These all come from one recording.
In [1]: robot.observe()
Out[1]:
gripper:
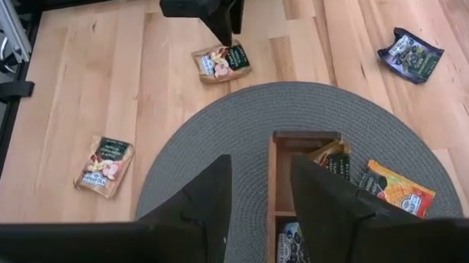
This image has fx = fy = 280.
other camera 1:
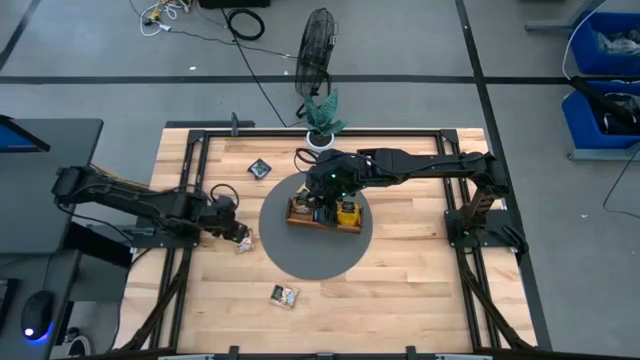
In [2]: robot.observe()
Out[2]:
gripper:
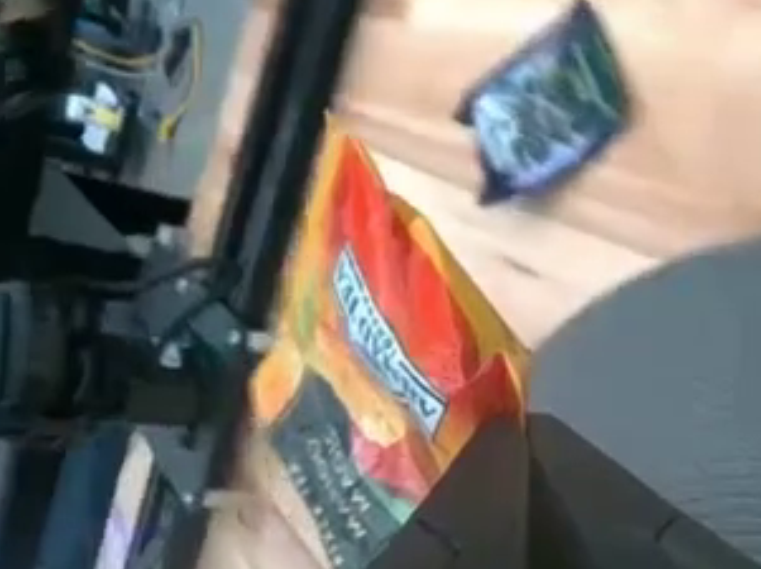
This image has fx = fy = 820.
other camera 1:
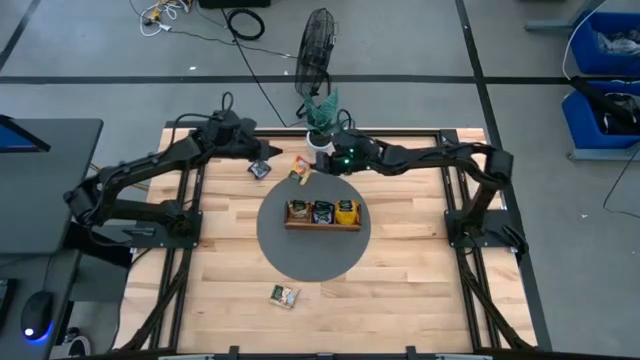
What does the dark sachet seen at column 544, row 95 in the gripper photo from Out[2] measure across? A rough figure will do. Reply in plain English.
Around 0.07 m across.

